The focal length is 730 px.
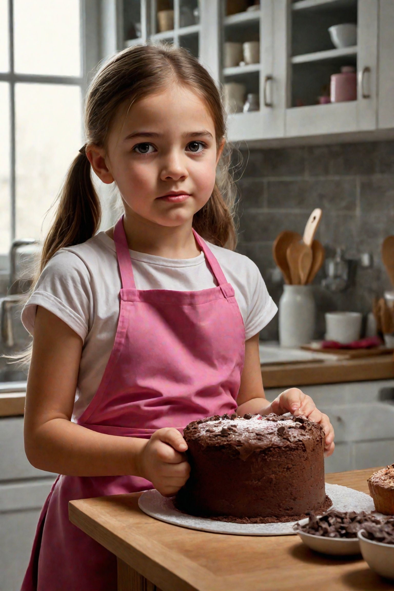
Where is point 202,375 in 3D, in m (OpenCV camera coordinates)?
(0.01, 0.12, 1.06)

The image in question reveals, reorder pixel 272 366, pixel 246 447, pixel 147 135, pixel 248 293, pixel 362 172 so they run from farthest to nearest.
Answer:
pixel 362 172 > pixel 272 366 > pixel 248 293 > pixel 147 135 > pixel 246 447

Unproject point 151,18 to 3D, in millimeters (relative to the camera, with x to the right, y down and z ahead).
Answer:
(-175, -1056, 2801)

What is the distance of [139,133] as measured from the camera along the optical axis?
1009 mm

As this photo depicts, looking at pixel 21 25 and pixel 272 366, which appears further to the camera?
pixel 21 25

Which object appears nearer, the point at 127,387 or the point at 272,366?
the point at 127,387

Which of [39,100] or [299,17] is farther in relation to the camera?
[39,100]

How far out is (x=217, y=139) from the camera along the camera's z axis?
1201mm

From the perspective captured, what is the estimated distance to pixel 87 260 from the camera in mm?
1075

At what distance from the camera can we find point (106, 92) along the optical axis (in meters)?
1.11

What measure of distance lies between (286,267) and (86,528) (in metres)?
2.07

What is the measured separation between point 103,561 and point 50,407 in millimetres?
224

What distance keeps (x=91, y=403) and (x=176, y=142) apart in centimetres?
38

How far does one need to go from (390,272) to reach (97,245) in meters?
1.63

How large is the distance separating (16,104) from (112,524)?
252 centimetres

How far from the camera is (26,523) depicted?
195cm

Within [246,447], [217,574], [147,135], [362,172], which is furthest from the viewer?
[362,172]

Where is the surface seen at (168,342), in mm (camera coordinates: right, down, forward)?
(-41, 68, 1054)

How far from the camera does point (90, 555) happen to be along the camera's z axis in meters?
1.02

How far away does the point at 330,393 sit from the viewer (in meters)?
2.28

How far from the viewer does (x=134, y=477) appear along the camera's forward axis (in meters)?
1.02

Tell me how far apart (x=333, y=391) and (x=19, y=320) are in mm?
1243

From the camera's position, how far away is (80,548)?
1.03 metres
